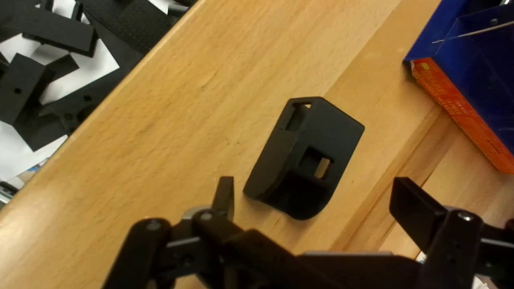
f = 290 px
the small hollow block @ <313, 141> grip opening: 5.9 cm
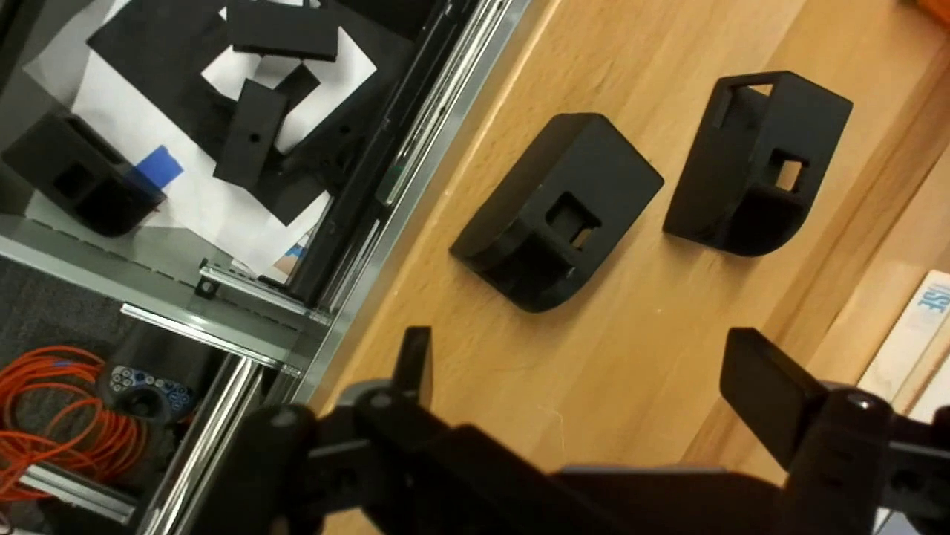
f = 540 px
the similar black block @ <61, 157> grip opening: 5.3 cm
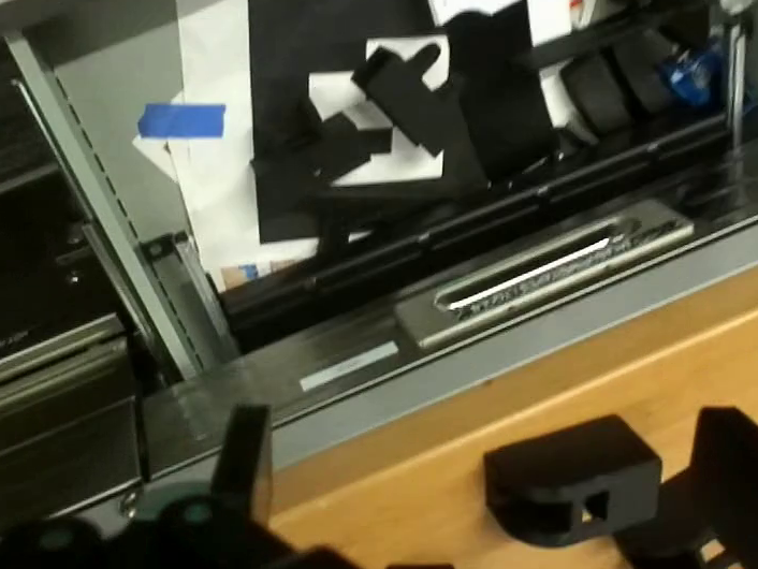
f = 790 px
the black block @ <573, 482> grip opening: 5.8 cm
